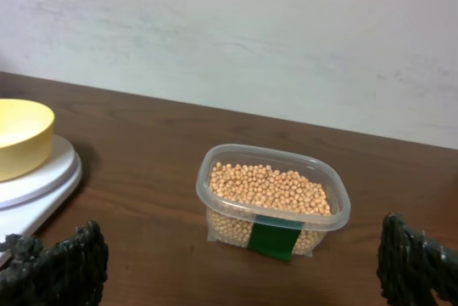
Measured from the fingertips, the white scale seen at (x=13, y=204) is twenty-eight centimetres away.
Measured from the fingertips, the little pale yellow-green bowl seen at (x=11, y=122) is thirty-six centimetres away.
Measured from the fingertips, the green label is nineteen centimetres away.
